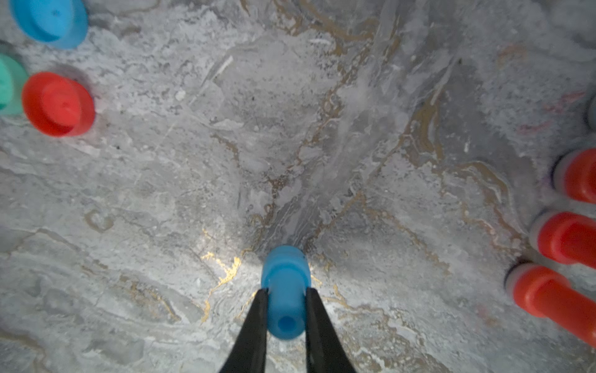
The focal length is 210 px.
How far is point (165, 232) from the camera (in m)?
0.11
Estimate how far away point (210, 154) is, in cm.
10.8
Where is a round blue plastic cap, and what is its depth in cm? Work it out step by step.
Location: (286, 271)
Endpoints: (286, 246), (286, 339)
Size in the image = 339 - 246 = 93 px
Physical size ≈ 4.1 cm
Distance = focal length × physical size / size in the image = 210 × 4.1 / 93 = 9.3 cm
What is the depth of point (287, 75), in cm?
10.2
